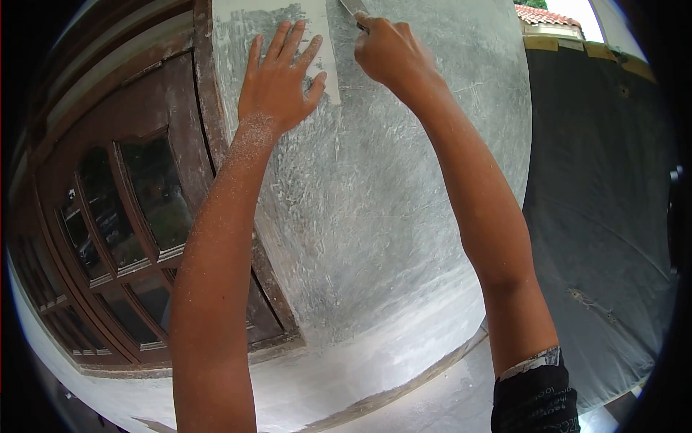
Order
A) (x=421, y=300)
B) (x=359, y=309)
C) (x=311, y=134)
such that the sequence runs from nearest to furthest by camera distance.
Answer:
(x=311, y=134)
(x=359, y=309)
(x=421, y=300)

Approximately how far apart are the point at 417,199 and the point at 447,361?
4.282ft

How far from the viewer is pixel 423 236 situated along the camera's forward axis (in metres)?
0.482

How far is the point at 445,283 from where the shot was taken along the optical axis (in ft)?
2.000

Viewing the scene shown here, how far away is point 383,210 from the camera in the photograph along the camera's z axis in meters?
0.408

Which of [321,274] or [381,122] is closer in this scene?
[381,122]

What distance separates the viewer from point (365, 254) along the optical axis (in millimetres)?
431

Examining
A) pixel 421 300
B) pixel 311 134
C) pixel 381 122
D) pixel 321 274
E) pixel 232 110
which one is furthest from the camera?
pixel 421 300

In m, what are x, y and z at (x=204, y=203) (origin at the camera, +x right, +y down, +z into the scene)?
(-0.131, -0.017, 0.174)

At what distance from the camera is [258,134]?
0.217 metres

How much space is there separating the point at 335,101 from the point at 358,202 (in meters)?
0.172

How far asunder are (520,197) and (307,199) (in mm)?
774

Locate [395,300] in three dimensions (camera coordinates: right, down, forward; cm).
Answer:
(12.7, 20.0, 53.4)

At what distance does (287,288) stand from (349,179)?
0.745ft

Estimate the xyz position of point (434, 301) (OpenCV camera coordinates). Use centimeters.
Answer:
(28.3, 25.4, 63.1)

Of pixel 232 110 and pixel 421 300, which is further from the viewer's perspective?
pixel 421 300

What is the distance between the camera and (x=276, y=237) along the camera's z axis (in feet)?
1.124

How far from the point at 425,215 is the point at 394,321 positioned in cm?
32.3

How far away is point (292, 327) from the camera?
0.480 meters

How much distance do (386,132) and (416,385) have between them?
1531 millimetres

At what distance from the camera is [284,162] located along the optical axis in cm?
30.1

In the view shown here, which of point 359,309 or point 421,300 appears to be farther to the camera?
point 421,300

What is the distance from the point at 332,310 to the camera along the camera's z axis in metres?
0.458
